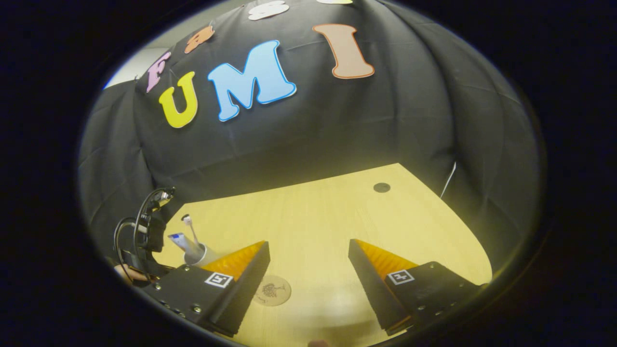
Give an estimate of the distance between the coaster at column 272, row 290 and the desktop at column 328, row 217.
1. 25.0 cm 2. 39.1 cm 3. 61.1 cm
1.
Tell me the distance between the camera and the desktop at column 328, row 217.
1. 39.3 cm 2. 10.8 cm 3. 20.7 cm 4. 5.7 cm
1.
Next, the distance between point column 372, row 182 and point column 244, row 222.
1. 73.0 cm 2. 27.1 cm 3. 119.9 cm 4. 44.4 cm
4.
